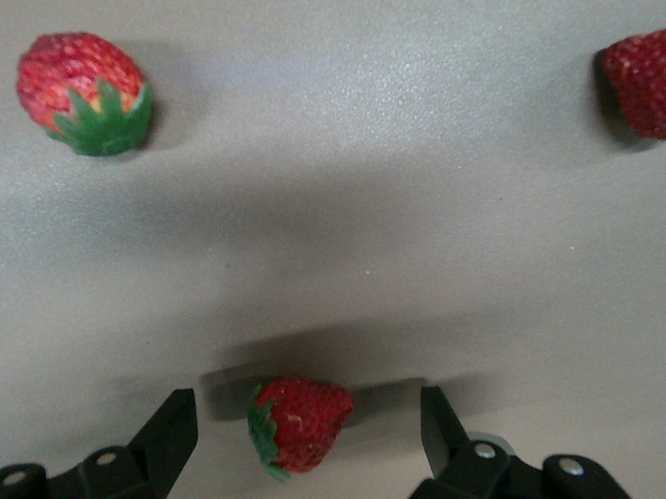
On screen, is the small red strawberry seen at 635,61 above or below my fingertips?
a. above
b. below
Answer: a.
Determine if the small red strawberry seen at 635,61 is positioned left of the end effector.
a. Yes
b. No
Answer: b.
